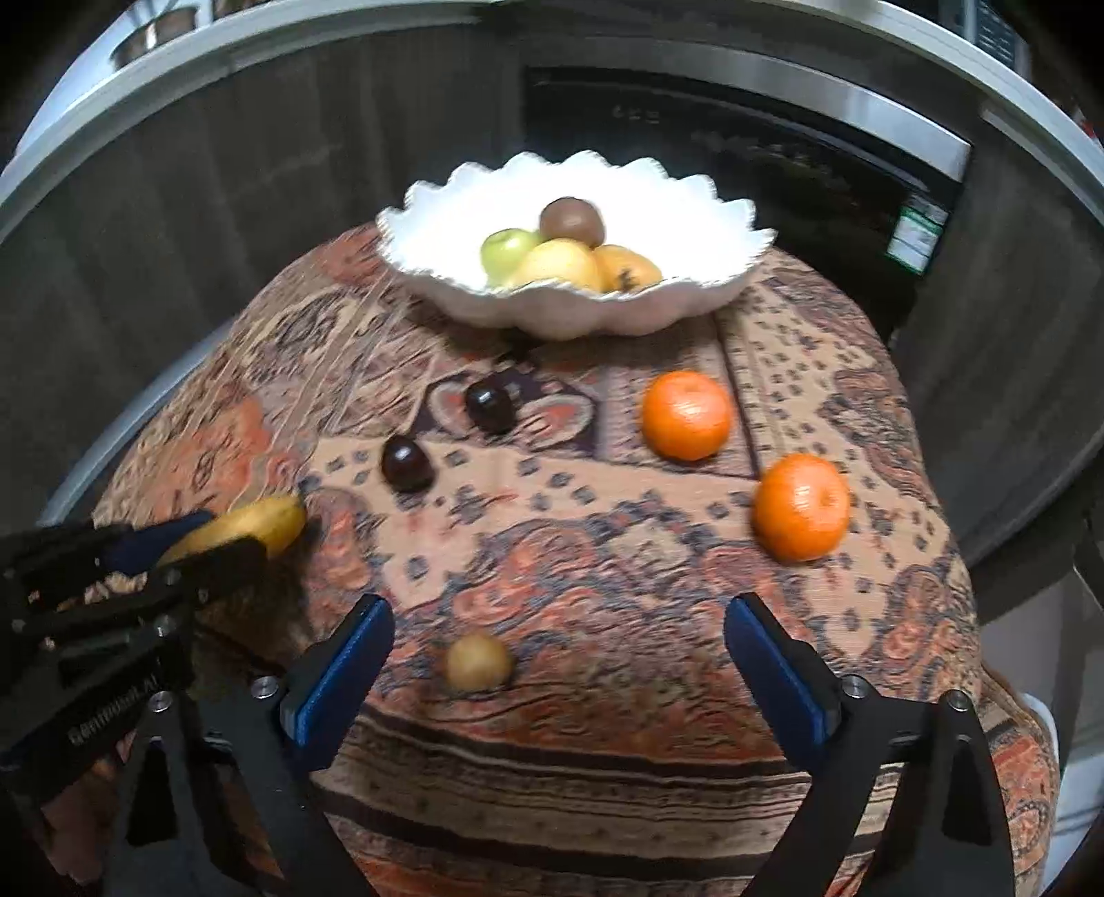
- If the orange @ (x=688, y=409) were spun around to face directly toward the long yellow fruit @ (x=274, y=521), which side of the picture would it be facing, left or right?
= left
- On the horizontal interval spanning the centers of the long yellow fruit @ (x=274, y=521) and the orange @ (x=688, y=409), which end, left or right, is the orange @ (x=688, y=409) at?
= right
